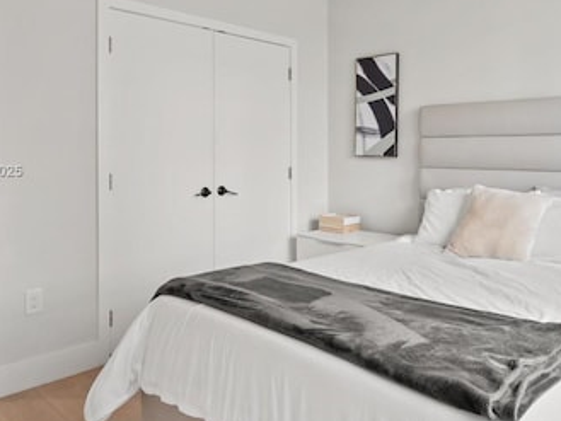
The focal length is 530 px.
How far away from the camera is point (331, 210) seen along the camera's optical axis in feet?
14.5

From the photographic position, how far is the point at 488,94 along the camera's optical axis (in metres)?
3.26

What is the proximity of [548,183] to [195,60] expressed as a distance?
2.35 m

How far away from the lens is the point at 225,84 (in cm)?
367

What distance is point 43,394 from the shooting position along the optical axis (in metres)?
2.94

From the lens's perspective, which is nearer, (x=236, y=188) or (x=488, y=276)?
(x=488, y=276)

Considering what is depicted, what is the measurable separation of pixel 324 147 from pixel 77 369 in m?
2.37

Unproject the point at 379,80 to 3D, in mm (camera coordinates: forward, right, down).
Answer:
(3886, 761, -992)

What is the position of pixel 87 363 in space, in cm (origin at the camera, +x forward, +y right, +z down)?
(321, -106, 85)

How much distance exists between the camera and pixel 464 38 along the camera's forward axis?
3367mm

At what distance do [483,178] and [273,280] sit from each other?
1.77 m

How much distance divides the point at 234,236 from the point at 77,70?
149 centimetres

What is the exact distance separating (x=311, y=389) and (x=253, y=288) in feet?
2.10

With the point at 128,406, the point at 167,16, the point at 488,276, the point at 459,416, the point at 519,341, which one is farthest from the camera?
the point at 167,16

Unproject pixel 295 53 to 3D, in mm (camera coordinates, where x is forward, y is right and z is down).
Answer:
(4067, 132, -1237)

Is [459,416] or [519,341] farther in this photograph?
[519,341]

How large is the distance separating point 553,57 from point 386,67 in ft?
4.05

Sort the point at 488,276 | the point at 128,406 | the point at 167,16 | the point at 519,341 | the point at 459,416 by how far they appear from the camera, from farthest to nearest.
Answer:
the point at 167,16 → the point at 128,406 → the point at 488,276 → the point at 519,341 → the point at 459,416

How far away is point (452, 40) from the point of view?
343 cm

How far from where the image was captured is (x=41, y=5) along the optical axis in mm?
2877

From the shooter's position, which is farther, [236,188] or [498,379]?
[236,188]

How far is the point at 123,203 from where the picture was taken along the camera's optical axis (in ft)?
10.7

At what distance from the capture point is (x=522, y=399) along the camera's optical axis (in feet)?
3.70
